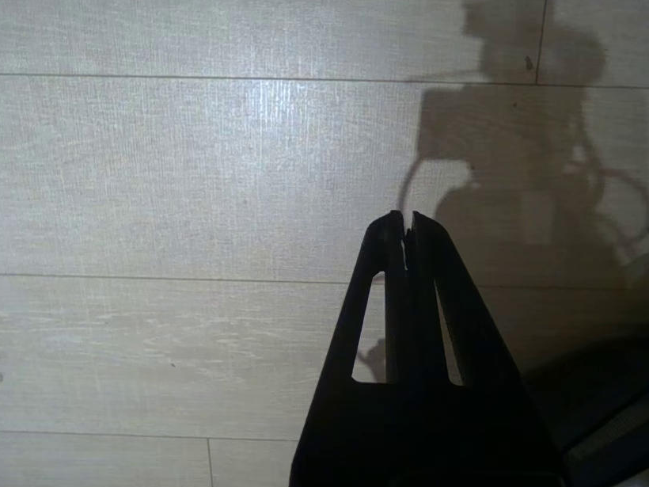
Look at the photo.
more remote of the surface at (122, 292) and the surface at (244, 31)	the surface at (122, 292)
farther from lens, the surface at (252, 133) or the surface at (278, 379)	the surface at (278, 379)
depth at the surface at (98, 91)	484 mm
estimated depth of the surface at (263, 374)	563 mm
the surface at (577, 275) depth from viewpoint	500 mm
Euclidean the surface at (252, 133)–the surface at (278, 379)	263 mm
